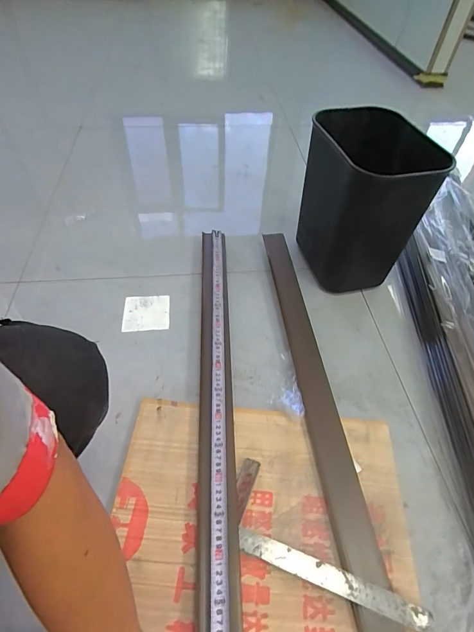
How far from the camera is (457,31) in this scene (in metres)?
1.661

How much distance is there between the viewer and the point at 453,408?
2.129 ft

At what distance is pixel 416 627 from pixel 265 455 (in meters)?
0.283

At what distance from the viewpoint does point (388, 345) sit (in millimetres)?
757

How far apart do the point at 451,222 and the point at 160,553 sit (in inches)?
41.23

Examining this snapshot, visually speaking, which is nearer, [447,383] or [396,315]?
[447,383]

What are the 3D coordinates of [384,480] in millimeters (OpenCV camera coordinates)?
(238, 265, 579)

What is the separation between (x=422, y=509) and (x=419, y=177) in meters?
0.542

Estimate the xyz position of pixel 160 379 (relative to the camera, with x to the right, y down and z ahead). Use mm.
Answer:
(-146, 122, 681)

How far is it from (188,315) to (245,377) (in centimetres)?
18.5

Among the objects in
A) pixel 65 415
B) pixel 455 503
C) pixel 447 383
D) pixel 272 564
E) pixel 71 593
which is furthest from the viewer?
pixel 447 383

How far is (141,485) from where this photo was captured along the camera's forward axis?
556 millimetres

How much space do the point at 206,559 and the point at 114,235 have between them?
87.1cm

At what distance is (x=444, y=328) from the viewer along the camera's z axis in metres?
0.736

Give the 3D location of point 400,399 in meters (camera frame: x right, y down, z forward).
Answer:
(0.313, 0.160, 0.686)

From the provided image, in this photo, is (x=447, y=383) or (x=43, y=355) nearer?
(x=43, y=355)

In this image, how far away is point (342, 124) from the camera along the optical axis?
77.3cm

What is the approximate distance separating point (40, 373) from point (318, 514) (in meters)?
0.462

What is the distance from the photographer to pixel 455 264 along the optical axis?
34.67 inches

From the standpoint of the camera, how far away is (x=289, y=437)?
0.622m

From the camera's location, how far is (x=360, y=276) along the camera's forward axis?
81.4 cm

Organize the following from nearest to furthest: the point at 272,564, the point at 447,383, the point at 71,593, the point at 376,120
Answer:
1. the point at 71,593
2. the point at 272,564
3. the point at 447,383
4. the point at 376,120

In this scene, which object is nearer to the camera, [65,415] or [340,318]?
[65,415]
